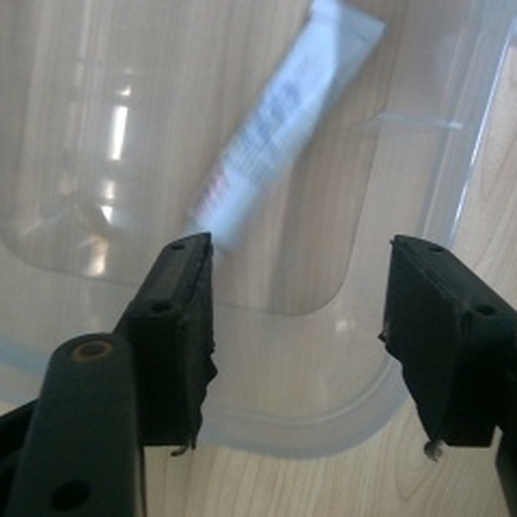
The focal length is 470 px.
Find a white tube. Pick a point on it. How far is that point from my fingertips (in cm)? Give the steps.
Where the fingertips would meet: pixel (298, 289), depth ≈ 11.4 cm
White tube: pixel (287, 119), depth ≈ 21.1 cm
Ahead = object depth - fingertip depth = 21.1 - 11.4 = 9.7 cm
Right of the fingertips ≈ 0.3 cm
Down from the fingertips ≈ -7.0 cm
Distance = √(ahead² + right² + down²) = √(9.7² + 0.3² + (-7.0)²) = 12.0 cm
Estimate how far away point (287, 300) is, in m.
0.233
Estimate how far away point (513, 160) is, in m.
0.211
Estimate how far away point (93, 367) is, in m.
0.068
